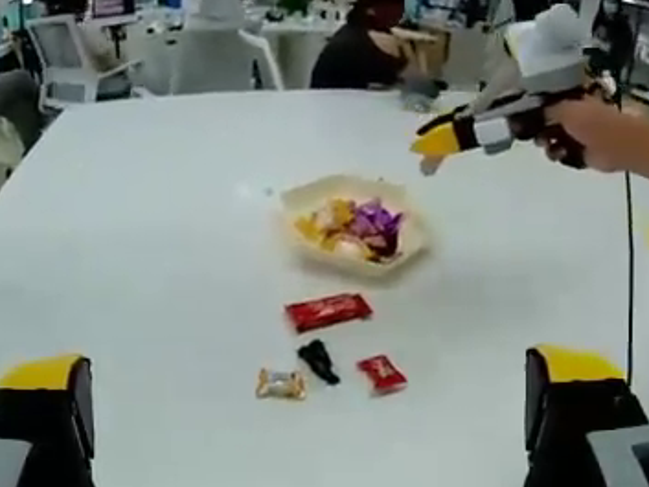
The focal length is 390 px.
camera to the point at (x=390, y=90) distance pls 1.172 metres
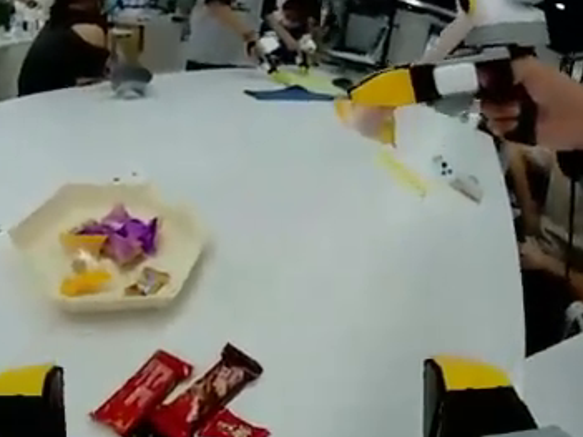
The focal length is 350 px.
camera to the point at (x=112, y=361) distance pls 0.239 metres
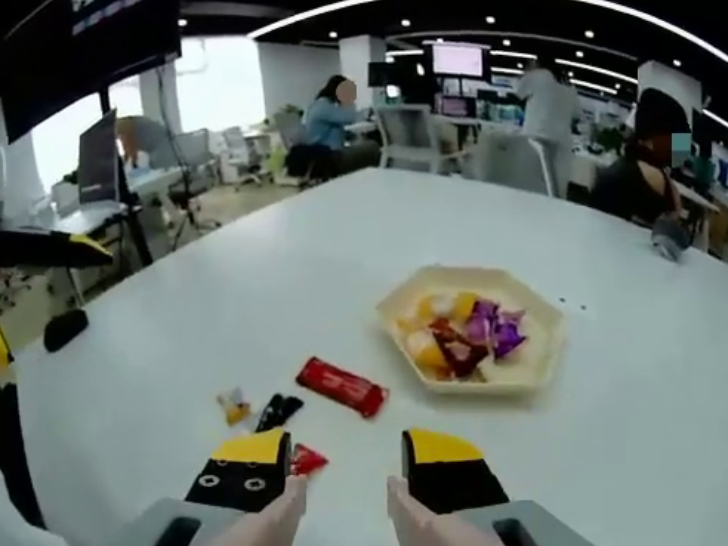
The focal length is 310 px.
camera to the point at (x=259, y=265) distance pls 0.494 metres
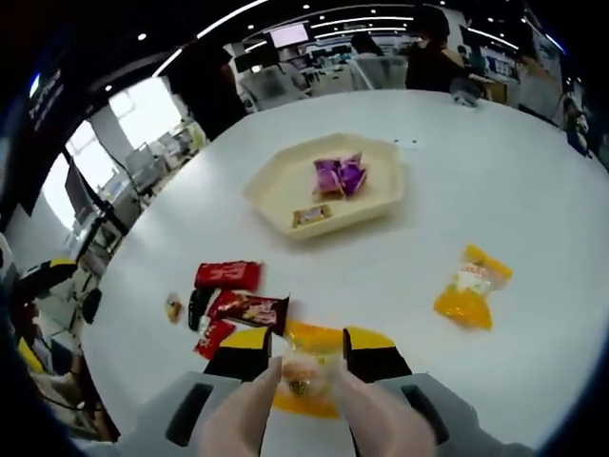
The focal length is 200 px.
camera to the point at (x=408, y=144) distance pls 0.292 metres
